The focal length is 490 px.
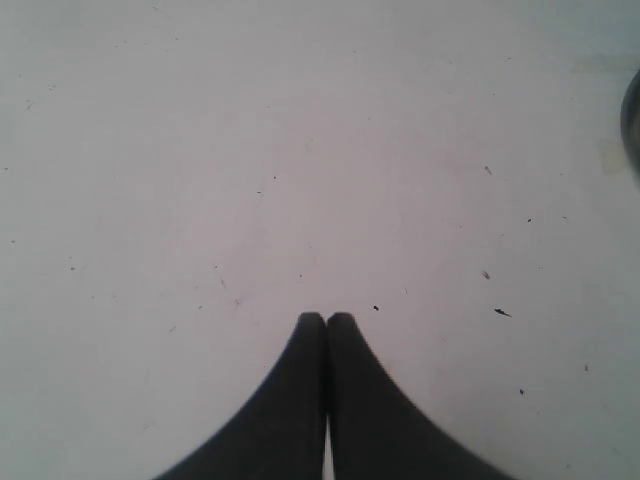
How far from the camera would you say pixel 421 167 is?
0.297 metres

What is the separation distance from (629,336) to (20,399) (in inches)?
11.06

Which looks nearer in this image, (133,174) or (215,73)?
(133,174)

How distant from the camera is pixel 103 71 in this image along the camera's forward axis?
1.448 ft

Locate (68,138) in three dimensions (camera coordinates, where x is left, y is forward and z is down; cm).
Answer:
(19.0, 37.8, -6.0)

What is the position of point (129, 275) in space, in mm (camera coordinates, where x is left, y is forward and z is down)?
(106, 277, 32)

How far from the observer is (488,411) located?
0.666 ft

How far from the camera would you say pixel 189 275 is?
0.888 feet

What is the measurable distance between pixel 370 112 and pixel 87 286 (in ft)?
0.686

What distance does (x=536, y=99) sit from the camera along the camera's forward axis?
323 mm

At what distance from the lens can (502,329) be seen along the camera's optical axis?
0.736 ft

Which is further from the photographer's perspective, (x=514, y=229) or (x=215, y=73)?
(x=215, y=73)

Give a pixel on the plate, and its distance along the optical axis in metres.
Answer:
(632,120), 0.288 metres

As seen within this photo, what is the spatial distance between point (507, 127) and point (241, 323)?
20.1cm

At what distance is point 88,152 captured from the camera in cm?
36.2

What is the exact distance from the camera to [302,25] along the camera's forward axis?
0.445 m

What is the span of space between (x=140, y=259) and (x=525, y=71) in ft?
0.923

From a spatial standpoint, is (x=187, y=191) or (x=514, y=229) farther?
(x=187, y=191)
